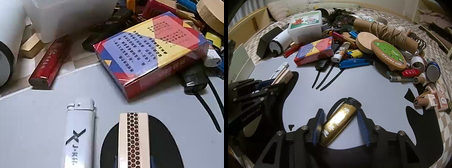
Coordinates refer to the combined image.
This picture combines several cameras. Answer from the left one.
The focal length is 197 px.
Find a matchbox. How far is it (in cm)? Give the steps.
Pixel: (134, 156)
Endpoints: (118, 157), (150, 157)
Size in pixels = 150 − 118 = 32 px
Physical size ≈ 1.8 cm
Depth = focal length × physical size / size in pixels = 197 × 1.8 / 32 = 11.1 cm
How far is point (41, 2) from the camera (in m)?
0.132
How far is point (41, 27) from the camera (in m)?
0.165
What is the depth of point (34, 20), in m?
0.169
